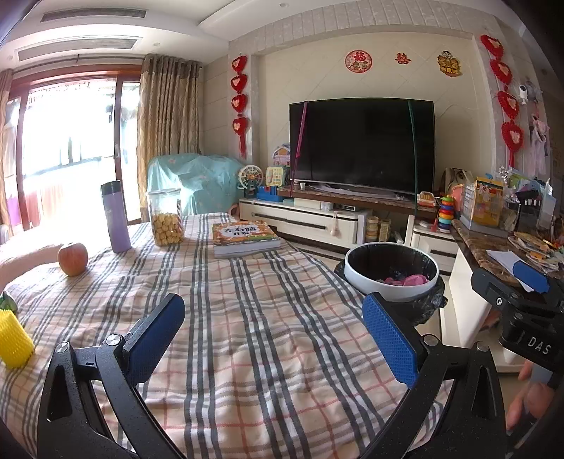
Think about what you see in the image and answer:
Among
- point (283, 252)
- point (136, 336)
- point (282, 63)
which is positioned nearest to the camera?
point (136, 336)

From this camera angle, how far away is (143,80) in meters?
1.776

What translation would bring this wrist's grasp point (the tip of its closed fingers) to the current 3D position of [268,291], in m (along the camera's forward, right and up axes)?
(0.219, -0.004, -0.062)

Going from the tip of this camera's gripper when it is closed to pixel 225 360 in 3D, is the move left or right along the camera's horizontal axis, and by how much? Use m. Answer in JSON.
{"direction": "left", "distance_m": 0.054}

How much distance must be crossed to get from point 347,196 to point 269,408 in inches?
60.60

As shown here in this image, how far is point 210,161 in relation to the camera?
2.215 metres

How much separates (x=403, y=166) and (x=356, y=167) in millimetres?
371

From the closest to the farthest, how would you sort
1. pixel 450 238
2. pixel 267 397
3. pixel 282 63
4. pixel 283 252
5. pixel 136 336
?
1. pixel 136 336
2. pixel 267 397
3. pixel 283 252
4. pixel 450 238
5. pixel 282 63

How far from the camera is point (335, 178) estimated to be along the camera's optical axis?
166.8cm

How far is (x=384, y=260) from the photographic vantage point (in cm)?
46.9

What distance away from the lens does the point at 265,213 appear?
1950mm

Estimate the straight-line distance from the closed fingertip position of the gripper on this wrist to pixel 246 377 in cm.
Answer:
14.0

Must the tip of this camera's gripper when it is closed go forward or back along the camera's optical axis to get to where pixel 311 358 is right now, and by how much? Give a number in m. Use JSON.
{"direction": "forward", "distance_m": 0.089}

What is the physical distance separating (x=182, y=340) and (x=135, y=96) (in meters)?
3.214

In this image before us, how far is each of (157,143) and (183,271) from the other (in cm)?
248.2

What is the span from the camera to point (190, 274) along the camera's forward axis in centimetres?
39.8

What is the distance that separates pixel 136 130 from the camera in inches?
78.77

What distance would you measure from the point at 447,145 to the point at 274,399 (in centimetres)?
185.8

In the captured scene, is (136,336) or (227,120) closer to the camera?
(136,336)

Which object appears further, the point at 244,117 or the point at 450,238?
the point at 244,117

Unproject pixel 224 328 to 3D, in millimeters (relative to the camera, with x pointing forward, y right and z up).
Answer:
(271, -63, -130)

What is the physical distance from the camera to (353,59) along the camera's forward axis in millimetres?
1377

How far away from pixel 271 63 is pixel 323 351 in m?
2.556

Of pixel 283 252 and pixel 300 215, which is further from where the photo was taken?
pixel 300 215

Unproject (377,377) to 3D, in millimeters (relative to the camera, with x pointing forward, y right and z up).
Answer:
(180, 118, -160)

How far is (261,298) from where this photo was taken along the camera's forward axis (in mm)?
340

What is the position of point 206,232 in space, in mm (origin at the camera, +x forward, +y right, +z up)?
(646, -199, -1)
